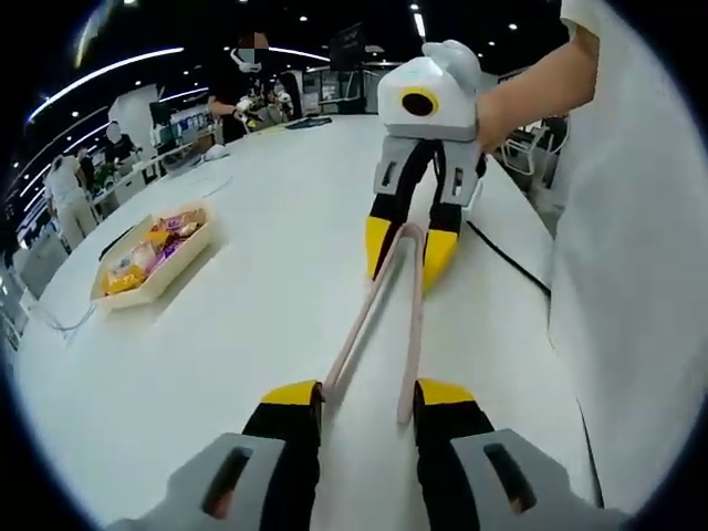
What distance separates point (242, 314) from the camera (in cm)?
15.8

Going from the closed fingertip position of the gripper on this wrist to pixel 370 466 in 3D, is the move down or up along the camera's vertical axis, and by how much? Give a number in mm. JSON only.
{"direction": "down", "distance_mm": 44}

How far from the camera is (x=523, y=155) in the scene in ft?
5.60

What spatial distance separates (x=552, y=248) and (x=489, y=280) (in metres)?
0.14

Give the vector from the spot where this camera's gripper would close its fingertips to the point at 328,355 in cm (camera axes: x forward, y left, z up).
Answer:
(1.1, 1.8, 0.0)

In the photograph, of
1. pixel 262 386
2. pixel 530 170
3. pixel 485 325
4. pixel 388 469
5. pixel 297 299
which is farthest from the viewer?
pixel 530 170

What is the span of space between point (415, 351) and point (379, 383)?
2.9 centimetres

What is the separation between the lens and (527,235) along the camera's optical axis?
0.783 ft

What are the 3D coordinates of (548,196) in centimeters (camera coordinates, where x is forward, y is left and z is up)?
(181.5, -199.3, 81.7)

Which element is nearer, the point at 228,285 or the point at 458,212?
the point at 458,212

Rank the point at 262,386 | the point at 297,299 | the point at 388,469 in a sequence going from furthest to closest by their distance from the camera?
the point at 297,299 → the point at 262,386 → the point at 388,469

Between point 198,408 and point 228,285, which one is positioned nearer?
point 198,408

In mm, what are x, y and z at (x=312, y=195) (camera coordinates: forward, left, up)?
(308, 69, 108)

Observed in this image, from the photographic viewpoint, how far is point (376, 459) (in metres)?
0.09

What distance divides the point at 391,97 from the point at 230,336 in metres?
0.21

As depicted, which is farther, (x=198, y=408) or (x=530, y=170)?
(x=530, y=170)

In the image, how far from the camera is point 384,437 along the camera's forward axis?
0.10 metres

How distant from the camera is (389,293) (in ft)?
0.57

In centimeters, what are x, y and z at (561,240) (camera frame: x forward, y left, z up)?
(20.8, -24.5, 3.9)

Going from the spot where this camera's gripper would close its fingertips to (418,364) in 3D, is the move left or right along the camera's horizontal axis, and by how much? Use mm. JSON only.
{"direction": "right", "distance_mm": 36}

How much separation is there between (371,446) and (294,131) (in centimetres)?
115.5

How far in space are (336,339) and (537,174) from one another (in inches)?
116.71

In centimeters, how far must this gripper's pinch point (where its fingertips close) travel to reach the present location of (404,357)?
3.0

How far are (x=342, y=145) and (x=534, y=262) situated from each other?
540 millimetres

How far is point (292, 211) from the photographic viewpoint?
0.901ft

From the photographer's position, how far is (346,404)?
11.3cm

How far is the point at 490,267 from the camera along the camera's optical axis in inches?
7.64
